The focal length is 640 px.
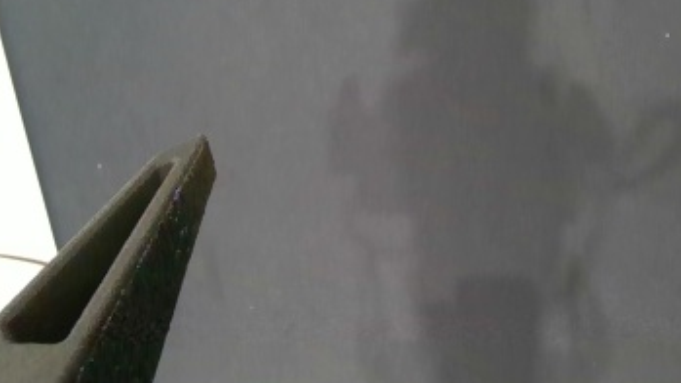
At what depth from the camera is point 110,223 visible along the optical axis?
0.101 m

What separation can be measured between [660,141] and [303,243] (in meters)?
0.186

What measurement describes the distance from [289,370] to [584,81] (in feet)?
0.734

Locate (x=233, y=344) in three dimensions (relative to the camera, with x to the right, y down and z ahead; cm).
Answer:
(-6.0, 8.7, 36.8)

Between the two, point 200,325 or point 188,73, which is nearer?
point 188,73

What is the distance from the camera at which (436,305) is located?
33.6 centimetres

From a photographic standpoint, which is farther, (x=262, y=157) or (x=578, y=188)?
(x=262, y=157)

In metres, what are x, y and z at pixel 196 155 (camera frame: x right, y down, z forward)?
(-0.026, -0.007, 0.119)

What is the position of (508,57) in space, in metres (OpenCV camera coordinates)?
(0.079, -0.062, 0.288)

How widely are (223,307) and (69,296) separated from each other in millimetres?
277

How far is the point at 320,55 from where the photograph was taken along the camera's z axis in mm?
305

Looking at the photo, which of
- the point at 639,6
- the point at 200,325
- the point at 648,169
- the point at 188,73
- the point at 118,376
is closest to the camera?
the point at 118,376

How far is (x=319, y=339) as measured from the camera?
14.02 inches

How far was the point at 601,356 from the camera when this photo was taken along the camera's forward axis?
1.071ft

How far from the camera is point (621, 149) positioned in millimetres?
291

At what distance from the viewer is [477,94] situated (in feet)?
0.972

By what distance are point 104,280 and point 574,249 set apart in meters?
0.269

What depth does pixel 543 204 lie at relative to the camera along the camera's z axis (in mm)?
307

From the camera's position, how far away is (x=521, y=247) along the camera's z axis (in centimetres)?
31.7

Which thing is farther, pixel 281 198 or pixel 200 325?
pixel 200 325

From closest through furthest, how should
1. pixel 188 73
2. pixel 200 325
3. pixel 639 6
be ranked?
pixel 639 6, pixel 188 73, pixel 200 325

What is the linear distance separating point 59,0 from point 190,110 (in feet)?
0.265

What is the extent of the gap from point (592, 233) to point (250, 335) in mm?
194
